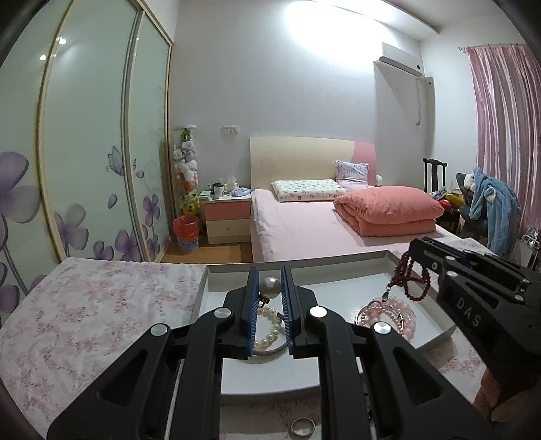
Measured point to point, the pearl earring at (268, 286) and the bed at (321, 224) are 4.2 ft apart.
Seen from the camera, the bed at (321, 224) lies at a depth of 4.4 ft.
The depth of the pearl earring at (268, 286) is 0.4 ft.
